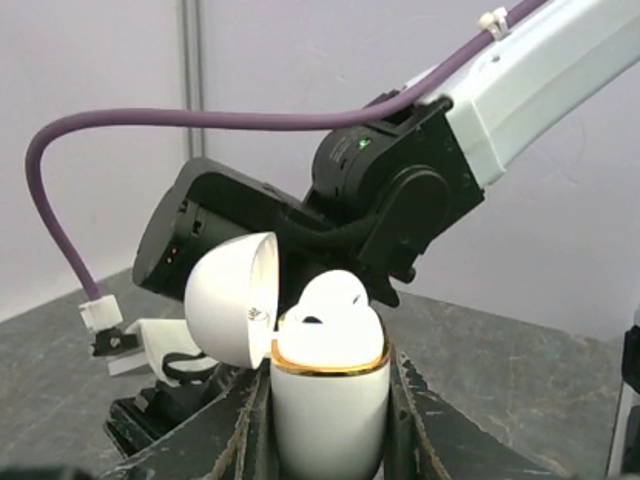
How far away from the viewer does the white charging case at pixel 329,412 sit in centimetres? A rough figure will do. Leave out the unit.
10
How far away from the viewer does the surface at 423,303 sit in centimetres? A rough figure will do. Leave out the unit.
86
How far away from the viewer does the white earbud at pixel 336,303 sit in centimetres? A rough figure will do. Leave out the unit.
12
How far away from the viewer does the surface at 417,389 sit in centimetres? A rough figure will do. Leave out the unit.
11
